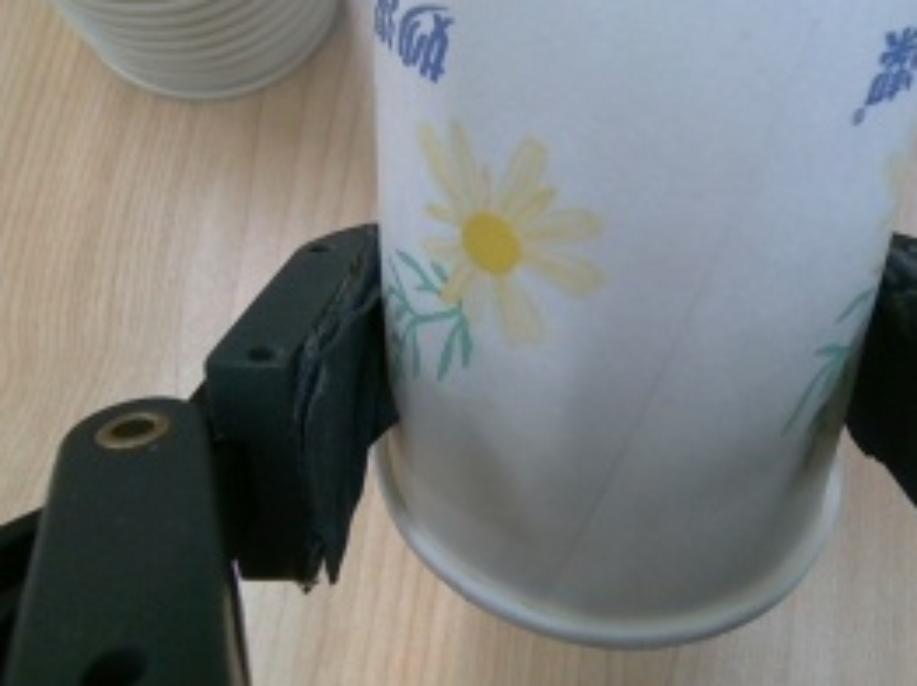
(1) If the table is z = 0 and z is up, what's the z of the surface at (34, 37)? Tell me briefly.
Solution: Measured up from the table, the surface at (34, 37) is at 0.0 in.
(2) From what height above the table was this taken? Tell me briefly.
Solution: The lens's height over the table is 7.8 in.
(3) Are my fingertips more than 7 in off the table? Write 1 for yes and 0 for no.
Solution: 0.
